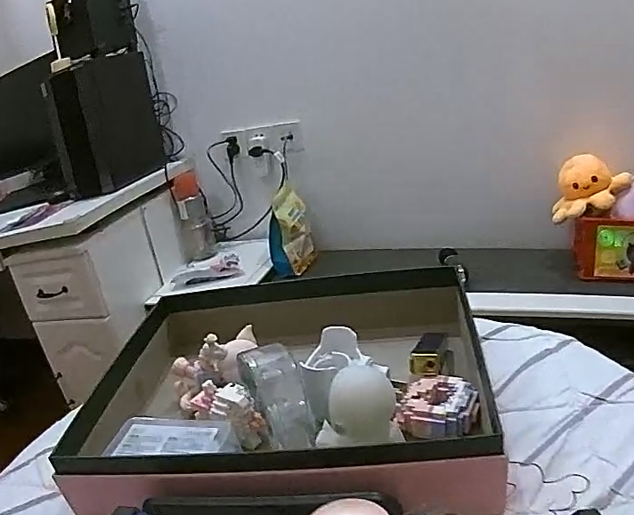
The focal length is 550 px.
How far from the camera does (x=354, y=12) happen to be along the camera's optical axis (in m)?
1.350

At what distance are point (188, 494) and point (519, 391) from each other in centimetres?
24.4

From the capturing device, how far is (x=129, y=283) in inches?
53.77

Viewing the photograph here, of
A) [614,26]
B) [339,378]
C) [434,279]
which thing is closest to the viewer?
[339,378]

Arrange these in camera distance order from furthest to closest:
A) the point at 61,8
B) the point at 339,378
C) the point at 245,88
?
the point at 245,88 → the point at 61,8 → the point at 339,378

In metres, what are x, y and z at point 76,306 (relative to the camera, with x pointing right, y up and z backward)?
(-0.603, -0.101, -1.283)

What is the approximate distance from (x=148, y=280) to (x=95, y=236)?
232 millimetres

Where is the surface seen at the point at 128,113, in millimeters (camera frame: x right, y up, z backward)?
(-520, 417, -1439)

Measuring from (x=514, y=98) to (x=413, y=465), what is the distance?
124.5cm

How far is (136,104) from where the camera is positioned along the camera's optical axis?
57.75 inches

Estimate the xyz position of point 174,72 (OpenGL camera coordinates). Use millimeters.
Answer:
(-427, 570, -1558)

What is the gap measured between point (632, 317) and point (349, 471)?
0.998 metres

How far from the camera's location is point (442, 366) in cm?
40.4

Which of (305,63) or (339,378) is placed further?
(305,63)

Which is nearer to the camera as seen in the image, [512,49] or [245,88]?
[512,49]

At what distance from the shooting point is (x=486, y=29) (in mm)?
1264

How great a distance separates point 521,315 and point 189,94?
1.119m

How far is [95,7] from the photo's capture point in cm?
128.6

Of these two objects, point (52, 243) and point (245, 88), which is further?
point (245, 88)

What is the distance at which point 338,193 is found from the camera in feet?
5.088

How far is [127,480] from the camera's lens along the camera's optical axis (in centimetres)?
29.6

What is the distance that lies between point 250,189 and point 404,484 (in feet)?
4.589

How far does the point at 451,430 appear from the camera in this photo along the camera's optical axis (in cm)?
33.1
